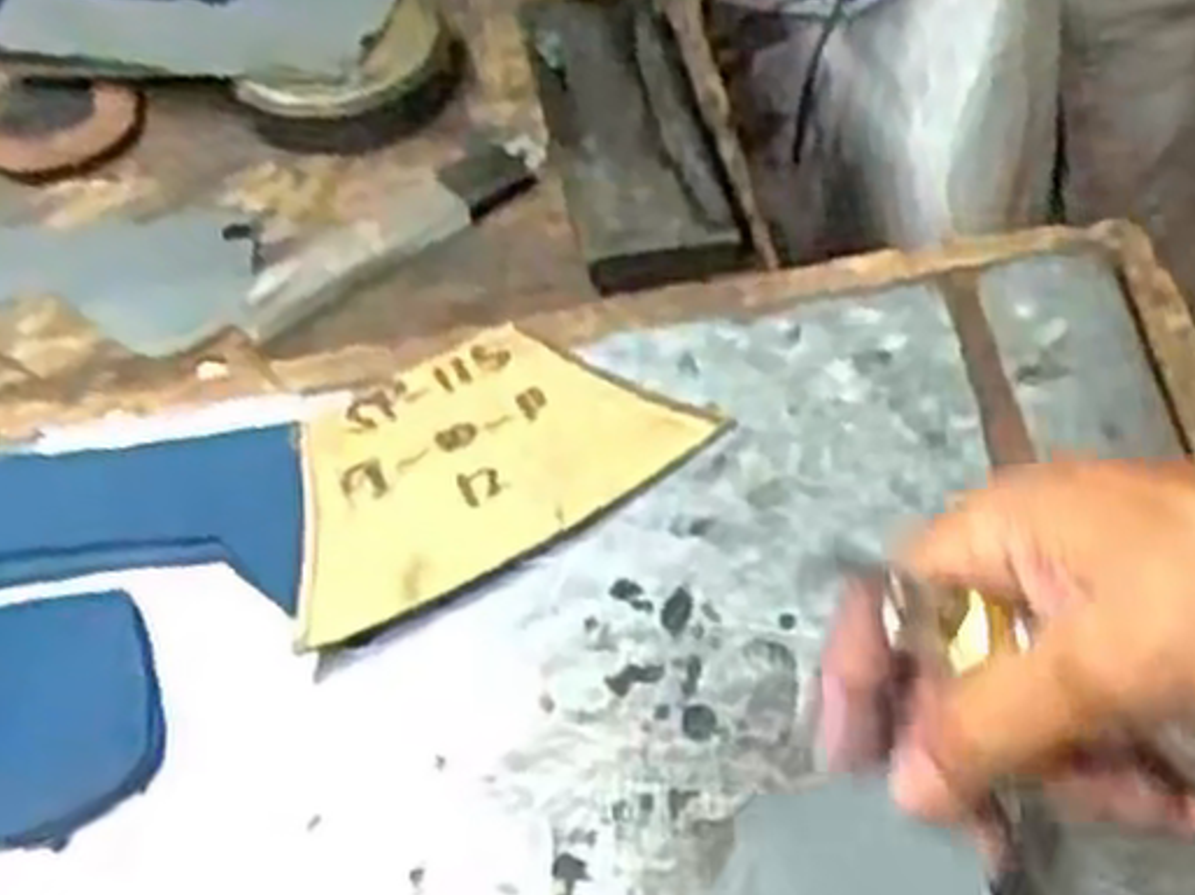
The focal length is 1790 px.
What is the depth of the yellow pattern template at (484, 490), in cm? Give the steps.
Opposite edges: (295, 623), (724, 424)
True span: about 13.2 cm
Span in pixels = sqrt((724 - 295)^2 + (623 - 424)^2) = 473 px
Distance = focal length * true span / span in pixels = 1790 * 13.2 / 473 = 50.0 cm
